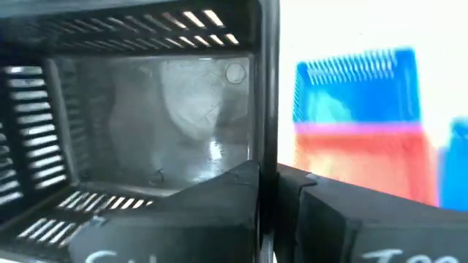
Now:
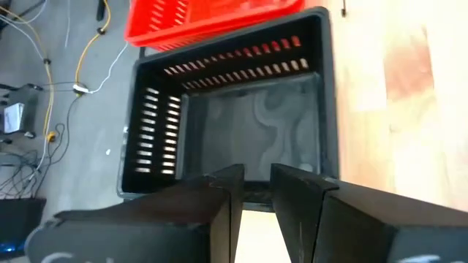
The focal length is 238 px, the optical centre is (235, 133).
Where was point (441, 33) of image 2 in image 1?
[292, 26]
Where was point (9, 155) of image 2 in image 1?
out of view
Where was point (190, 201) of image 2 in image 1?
on the gripper
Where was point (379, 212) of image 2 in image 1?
on the gripper
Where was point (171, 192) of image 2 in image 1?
on the gripper
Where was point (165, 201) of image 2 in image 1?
on the gripper
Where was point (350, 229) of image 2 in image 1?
on the gripper
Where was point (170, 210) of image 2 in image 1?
on the gripper
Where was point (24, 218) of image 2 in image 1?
out of view
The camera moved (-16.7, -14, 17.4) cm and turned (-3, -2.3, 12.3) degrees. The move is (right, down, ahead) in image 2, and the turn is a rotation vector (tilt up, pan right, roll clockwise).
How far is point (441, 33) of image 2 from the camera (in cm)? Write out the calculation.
Match in image 1: (292, 26)
Lens distortion: small
Corrected for the turn = (292, 26) rotated by (3, 2.3, -12.3) degrees = (277, -1)
Shift in x = 277 - 441 = -164 px
Pixels from centre = 277 - 235 = 42 px
Depth = (focal length * move right - pixels from centre * move ahead) / shift = (238 * (-16.7) - 42 * 17.4) / (-164) = (-3974.6 - 730.8) / (-164) = -4705.4 / (-164) = 28.7 cm
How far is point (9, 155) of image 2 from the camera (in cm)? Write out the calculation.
Match in image 1: out of view, so can't triangulate
Estimated depth ~ 196.4 cm
